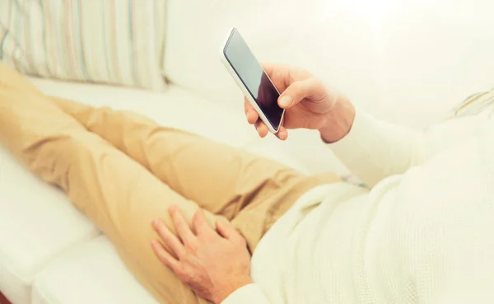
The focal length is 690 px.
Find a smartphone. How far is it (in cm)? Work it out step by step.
Position in the image: (253, 80)
Edges: (228, 35), (279, 128)
Size in pixels = √((279 - 228)² + (128 - 35)²) = 106 px
True size ≈ 13.0 cm
Distance from the camera = focal length × true size / size in pixels = 690 × 13.0 / 106 = 84.6 cm
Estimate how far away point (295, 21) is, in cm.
115.7
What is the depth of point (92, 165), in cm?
96.9
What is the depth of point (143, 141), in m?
1.05
